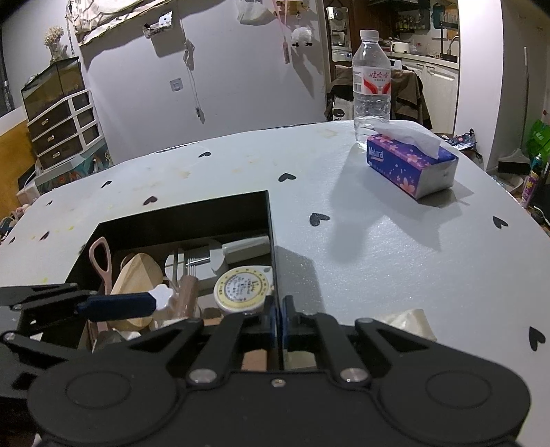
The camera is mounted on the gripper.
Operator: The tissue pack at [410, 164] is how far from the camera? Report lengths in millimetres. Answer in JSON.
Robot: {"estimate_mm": 289}
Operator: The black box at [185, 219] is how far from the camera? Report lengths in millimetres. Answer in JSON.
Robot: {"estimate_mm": 248}
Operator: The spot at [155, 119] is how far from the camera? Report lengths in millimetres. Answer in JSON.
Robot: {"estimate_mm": 1077}
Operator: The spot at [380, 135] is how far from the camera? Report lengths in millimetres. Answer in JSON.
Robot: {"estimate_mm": 350}
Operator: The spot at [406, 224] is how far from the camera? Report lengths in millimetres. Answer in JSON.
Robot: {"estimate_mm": 272}
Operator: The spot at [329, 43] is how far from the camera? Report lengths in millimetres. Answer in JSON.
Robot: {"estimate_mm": 927}
